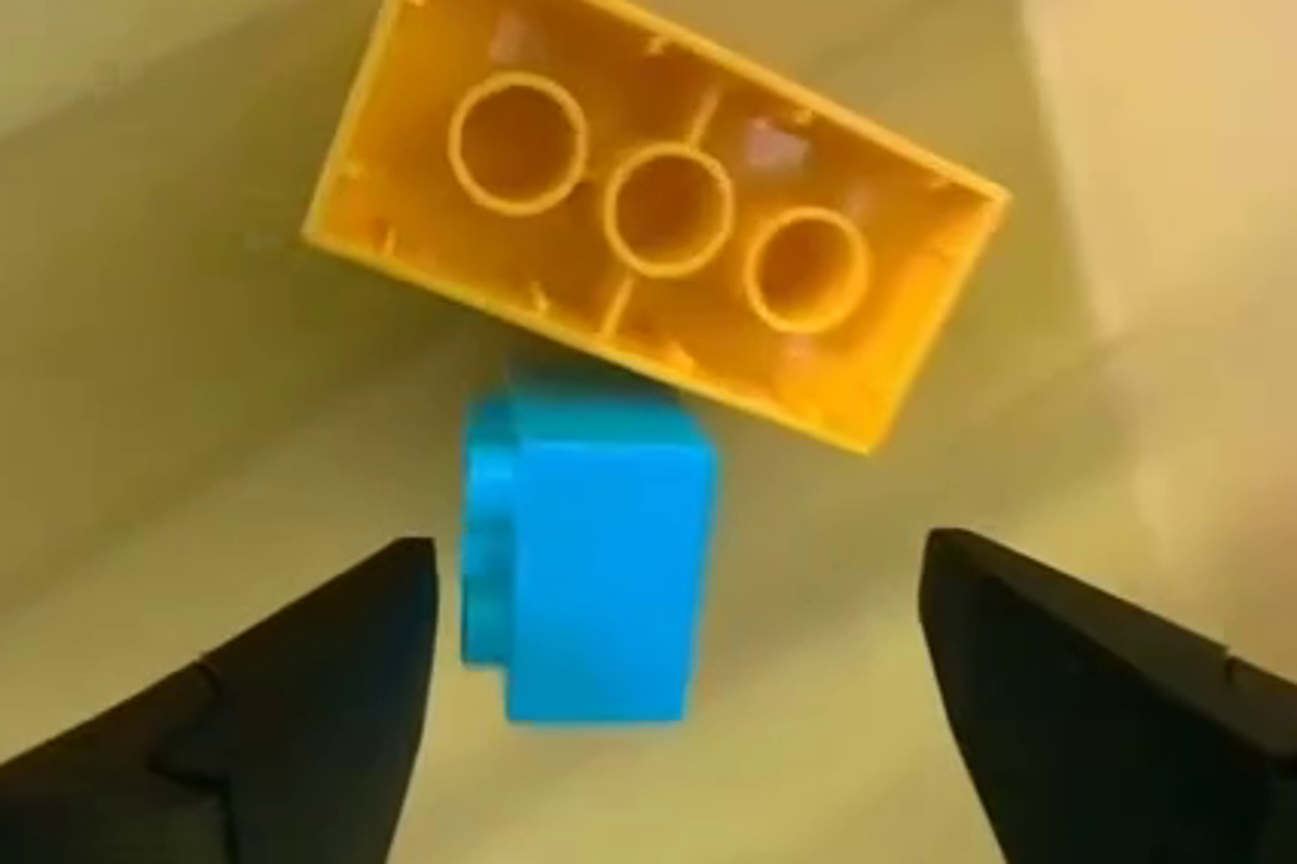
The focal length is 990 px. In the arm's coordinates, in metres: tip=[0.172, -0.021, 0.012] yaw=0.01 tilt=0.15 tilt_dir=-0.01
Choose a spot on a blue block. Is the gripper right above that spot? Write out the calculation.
Blue block: pixel (593, 456)
Spot straight below the gripper: (682, 574)
Gap right in the picture ~ -0.011 m
Gap up in the picture ~ 0.017 m
Picture right, in the arm's axes = (cos(yaw), sin(yaw)) = (cos(0.01), sin(0.01)) = (1.000, 0.010)
Picture up, in the arm's axes = (-sin(yaw), cos(yaw)) = (-0.010, 1.000)
Move = gap right * picture right + gap up * picture up = -0.011 * (1.000, 0.010) + 0.017 * (-0.010, 1.000) = (-0.011, 0.017) m
New position = tip + move = (0.172, -0.021) + (-0.011, 0.017) = (0.161, -0.004) m
Length of the move = sqrt((-0.011)**2 + 0.017**2) = 0.02025 m
Lined up (within 0.02 m)? 0.02025 >= 0.02, so no
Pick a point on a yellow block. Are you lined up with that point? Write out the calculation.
Yellow block: pixel (587, 175)
Spot straight below the gripper: (682, 574)
Gap right in the picture ~ -0.010 m
Gap up in the picture ~ 0.043 m
Picture right, in the arm's axes = (cos(yaw), sin(yaw)) = (cos(0.01), sin(0.01)) = (1.000, 0.010)
Picture up, in the arm's axes = (-sin(yaw), cos(yaw)) = (-0.010, 1.000)
Move = gap right * picture right + gap up * picture up = -0.010 * (1.000, 0.010) + 0.043 * (-0.010, 1.000) = (-0.010, 0.043) m
New position = tip + move = (0.172, -0.021) + (-0.010, 0.043) = (0.162, 0.022) m
Length of the move = sqrt((-0.010)**2 + 0.043**2) = 0.044 m
Lined up (within 0.02 m)? 0.044 >= 0.02, so no
